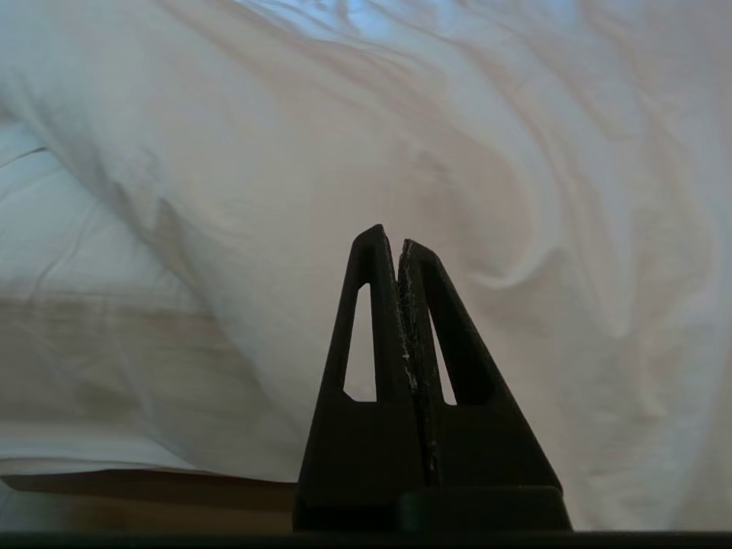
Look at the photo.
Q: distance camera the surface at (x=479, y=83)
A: 44.7 centimeters
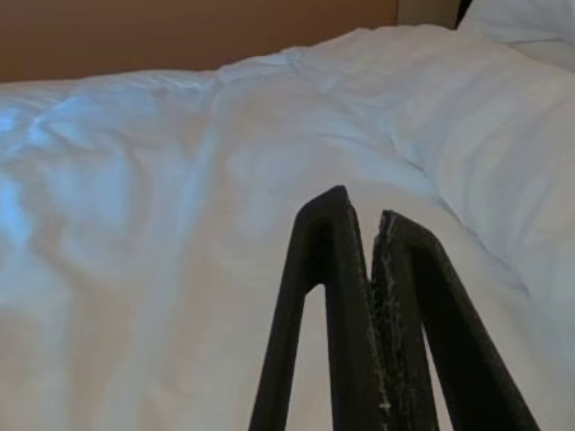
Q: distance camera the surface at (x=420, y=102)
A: 113.4 centimeters
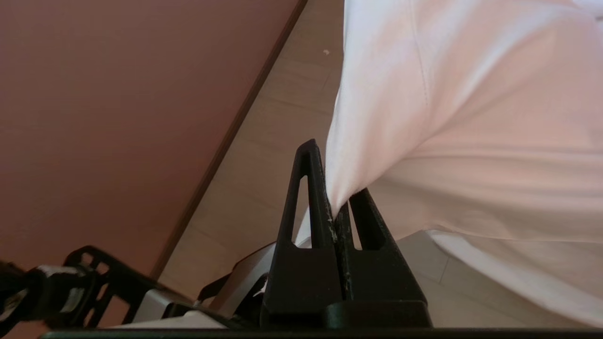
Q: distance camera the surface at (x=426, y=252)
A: 89.7 centimeters
